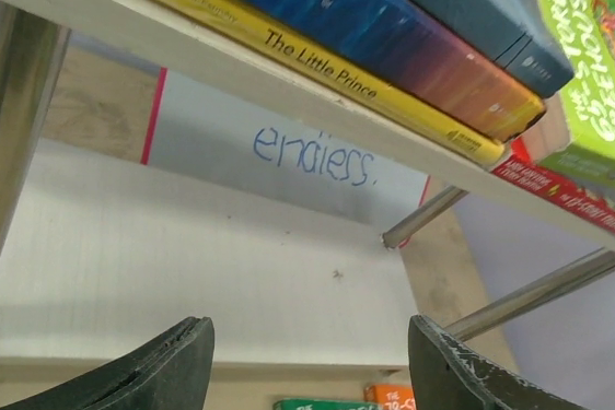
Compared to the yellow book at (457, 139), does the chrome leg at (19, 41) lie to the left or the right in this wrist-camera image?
left
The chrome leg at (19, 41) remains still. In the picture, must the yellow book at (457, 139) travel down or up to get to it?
up
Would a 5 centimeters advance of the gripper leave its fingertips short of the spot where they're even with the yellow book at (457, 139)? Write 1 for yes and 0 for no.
1
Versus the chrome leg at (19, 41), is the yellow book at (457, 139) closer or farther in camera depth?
farther
